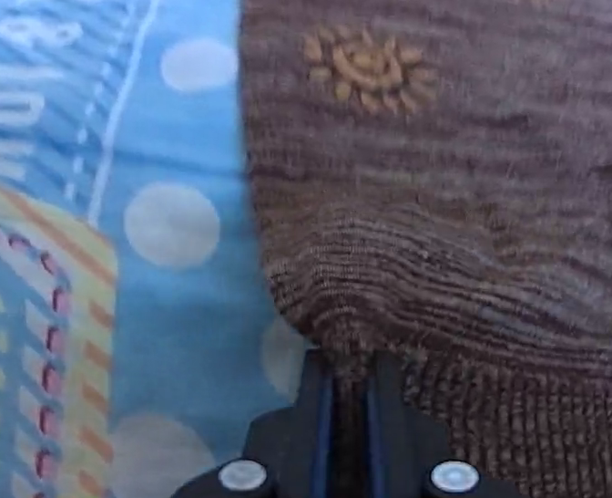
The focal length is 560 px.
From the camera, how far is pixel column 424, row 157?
~7.6 in
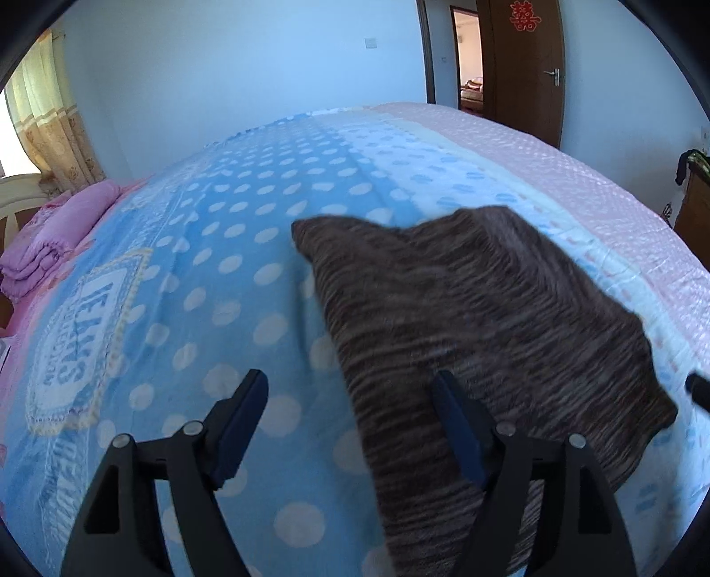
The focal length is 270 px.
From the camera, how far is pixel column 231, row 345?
~8.2 in
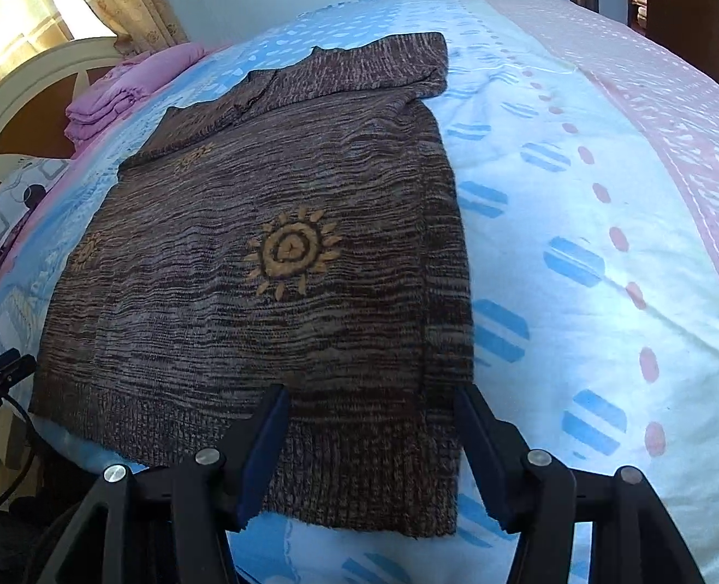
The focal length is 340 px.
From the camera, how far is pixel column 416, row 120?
~8.3 in
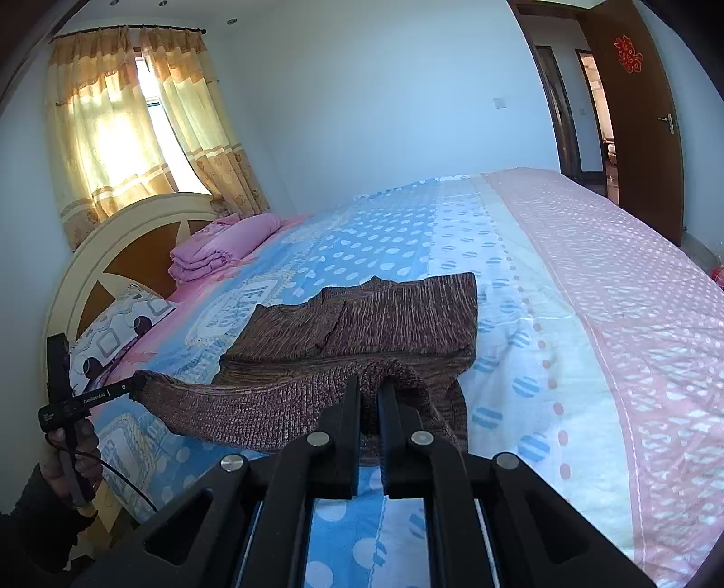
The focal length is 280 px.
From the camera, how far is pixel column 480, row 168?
~74.4 in
